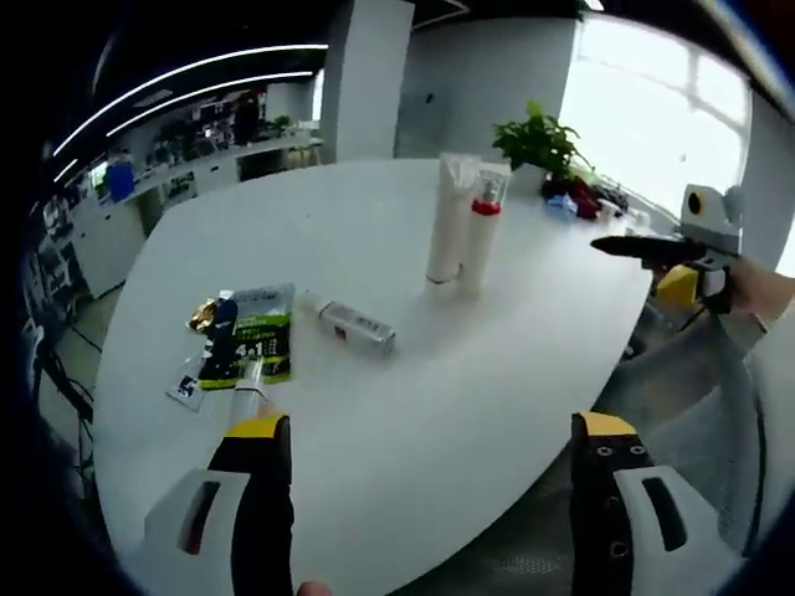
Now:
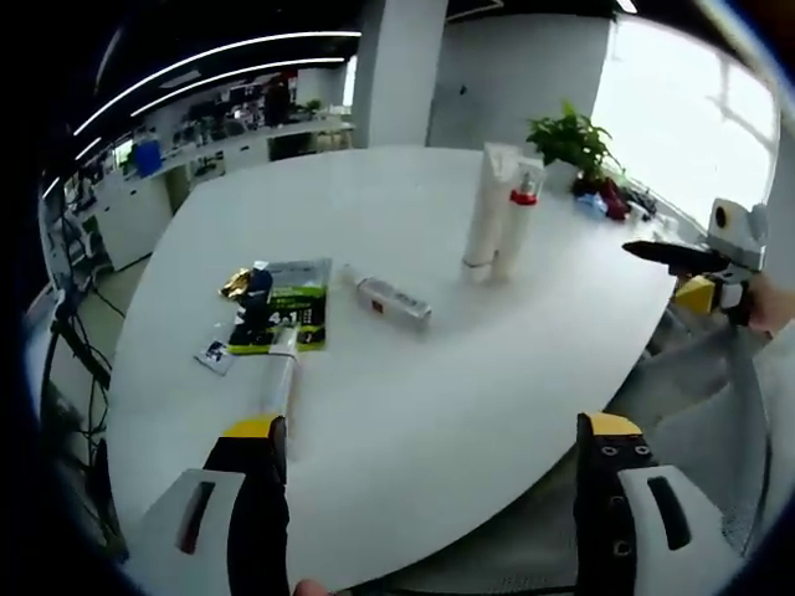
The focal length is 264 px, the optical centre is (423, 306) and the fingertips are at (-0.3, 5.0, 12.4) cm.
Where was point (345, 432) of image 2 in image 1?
[316, 465]
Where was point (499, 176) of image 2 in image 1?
[459, 186]
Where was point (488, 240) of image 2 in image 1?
[451, 254]
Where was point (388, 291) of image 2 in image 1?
[349, 316]
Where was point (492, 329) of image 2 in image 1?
[461, 347]
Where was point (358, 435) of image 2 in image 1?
[329, 466]
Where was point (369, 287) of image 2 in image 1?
[331, 313]
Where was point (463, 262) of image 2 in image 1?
[428, 278]
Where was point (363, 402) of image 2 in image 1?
[331, 433]
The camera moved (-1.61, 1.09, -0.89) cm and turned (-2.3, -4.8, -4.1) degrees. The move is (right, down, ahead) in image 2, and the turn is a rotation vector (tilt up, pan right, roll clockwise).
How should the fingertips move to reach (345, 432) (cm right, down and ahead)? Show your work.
Same point in image 1: (316, 465)
Lens distortion: too large to triangulate
Depth by eye ≈ 19.3 cm
Right of the camera ≈ -6.4 cm
Down from the camera ≈ 10.5 cm
From the fingertips = (right, down, depth) - fingertips = (-6.4, 10.5, 19.3) - (-0.3, 5.0, 12.4) = (-6.1, 5.5, 6.9) cm
Would the fingertips close on that exact spot? no
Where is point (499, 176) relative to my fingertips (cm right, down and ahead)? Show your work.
Same point in image 1: (459, 186)
Lens distortion: too large to triangulate
Depth by eye ≈ 25.0 cm
Right of the camera ≈ 8.2 cm
Down from the camera ≈ -13.8 cm
From the fingertips = (right, down, depth) - fingertips = (8.2, -13.8, 25.0) - (-0.3, 5.0, 12.4) = (8.5, -18.8, 12.6) cm
Would the fingertips close on that exact spot? no
